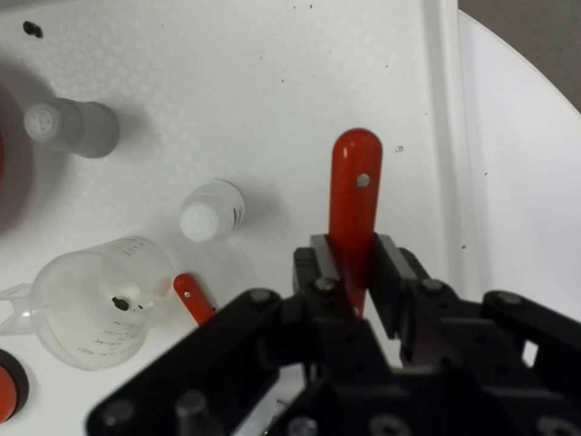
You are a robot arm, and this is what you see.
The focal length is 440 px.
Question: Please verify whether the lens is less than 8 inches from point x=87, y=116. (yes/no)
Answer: No

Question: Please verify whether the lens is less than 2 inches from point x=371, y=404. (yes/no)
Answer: No

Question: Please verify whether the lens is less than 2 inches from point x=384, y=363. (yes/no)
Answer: No

